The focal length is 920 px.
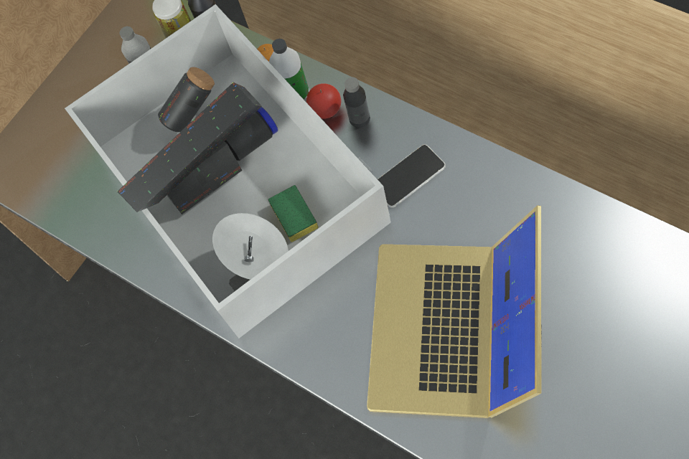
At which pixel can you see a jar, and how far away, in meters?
[252,134], 2.013 meters

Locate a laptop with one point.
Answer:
(458,326)

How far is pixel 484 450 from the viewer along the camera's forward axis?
5.697 ft

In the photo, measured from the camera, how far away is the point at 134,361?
8.482 ft

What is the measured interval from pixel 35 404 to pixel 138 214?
2.765 feet

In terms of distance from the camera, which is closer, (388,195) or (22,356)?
(388,195)

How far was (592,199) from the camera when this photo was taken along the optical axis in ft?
6.289

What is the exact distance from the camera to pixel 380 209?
73.68 inches

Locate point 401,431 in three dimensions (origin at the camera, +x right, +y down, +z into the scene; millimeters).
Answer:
(109, 387, 1772)

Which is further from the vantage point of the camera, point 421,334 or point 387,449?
point 387,449

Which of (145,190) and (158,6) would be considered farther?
(158,6)

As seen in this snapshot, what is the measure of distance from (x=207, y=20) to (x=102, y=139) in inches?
14.39

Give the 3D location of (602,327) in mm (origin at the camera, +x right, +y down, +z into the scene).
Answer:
(503, 191, 1803)

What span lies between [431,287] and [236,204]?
47.2 centimetres

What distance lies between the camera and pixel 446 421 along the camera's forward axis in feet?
5.801

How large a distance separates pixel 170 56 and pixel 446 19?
0.694 metres

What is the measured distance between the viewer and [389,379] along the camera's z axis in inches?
71.03

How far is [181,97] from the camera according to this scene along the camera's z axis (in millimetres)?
2008

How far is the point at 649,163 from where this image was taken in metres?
2.318
